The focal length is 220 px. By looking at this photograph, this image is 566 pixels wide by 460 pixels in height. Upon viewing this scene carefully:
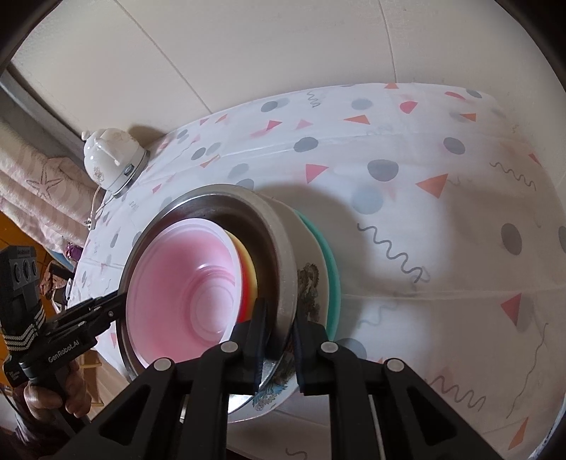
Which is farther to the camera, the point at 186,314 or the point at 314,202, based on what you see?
the point at 314,202

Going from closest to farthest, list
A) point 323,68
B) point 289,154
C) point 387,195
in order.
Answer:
point 387,195
point 289,154
point 323,68

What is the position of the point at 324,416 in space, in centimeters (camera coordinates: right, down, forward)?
(3.4, 12.8, 12.4)

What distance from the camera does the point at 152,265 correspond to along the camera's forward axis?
0.161m

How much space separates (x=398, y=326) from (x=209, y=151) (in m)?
0.352

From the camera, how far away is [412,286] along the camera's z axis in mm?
142

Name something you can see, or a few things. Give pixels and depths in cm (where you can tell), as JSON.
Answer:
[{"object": "white printed bowl", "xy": [307, 272], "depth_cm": 14.3}, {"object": "steel bowl", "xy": [279, 247], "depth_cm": 11.5}, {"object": "teal plate", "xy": [332, 268]}, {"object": "white electric kettle", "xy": [109, 159], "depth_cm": 35.4}, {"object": "striped pink fabric", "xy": [35, 184]}]

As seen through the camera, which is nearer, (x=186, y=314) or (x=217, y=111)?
(x=186, y=314)

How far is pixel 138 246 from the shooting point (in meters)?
0.175

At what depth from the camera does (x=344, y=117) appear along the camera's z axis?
244 mm

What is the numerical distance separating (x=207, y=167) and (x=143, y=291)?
215mm

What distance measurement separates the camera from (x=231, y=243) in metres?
0.126

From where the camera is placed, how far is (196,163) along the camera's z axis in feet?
1.063

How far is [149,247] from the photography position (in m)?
0.159

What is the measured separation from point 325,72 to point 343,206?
0.955ft

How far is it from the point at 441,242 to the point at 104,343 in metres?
0.469

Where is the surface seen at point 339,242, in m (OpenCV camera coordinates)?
(0.051, -0.003, 0.179)

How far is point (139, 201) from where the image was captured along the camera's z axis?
360 mm
